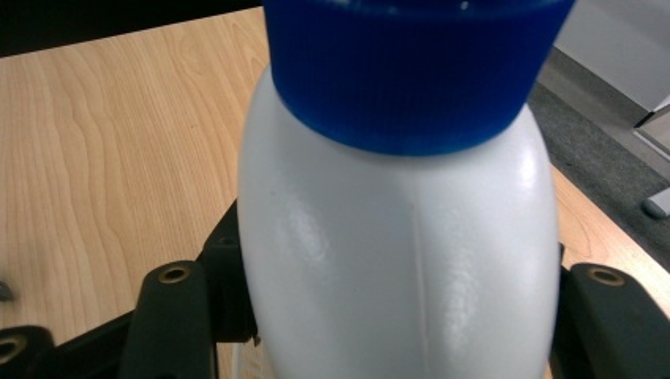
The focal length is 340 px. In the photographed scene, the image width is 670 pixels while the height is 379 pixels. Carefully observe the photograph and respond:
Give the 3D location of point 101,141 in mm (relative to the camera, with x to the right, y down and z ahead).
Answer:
(-210, -43, 309)

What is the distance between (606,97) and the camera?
1.220m

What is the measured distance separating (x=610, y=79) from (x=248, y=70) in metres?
1.375

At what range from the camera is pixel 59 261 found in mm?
246

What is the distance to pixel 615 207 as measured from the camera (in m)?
1.001

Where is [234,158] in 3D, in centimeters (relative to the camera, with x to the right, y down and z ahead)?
(-8.9, -2.7, 30.6)

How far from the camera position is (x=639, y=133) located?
117.4 centimetres

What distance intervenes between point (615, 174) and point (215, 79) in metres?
1.234

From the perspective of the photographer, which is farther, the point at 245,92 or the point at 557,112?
the point at 557,112

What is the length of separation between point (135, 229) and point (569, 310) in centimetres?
27.8

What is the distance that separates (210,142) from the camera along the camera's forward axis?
0.315m

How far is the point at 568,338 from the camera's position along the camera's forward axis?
0.070 m

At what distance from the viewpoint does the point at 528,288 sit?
60mm

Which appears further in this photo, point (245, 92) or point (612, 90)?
point (612, 90)

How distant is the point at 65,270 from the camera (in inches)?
9.54

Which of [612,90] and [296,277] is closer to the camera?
[296,277]

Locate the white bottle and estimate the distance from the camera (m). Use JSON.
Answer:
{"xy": [394, 259], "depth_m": 0.058}

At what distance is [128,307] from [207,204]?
0.090 m
